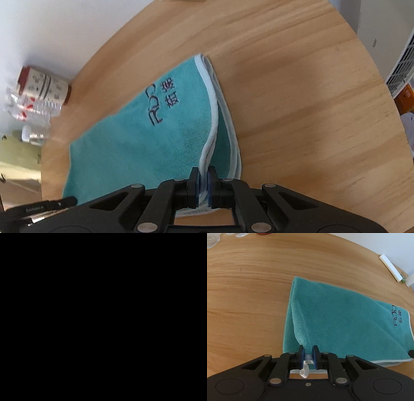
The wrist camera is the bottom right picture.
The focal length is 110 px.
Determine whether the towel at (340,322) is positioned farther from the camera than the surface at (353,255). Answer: nope
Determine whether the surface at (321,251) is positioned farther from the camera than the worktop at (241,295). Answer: yep
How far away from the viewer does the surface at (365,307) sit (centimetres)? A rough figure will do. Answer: 22 cm
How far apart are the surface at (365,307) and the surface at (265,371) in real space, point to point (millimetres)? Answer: 224 mm
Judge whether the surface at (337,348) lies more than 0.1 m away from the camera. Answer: yep
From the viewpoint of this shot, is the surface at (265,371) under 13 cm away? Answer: yep
